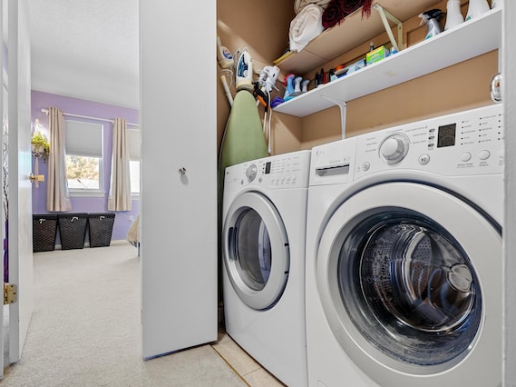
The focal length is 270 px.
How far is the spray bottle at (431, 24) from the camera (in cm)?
134.8
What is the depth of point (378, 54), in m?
1.47
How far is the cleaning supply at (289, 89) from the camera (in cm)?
201.2
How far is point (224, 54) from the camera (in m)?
1.78
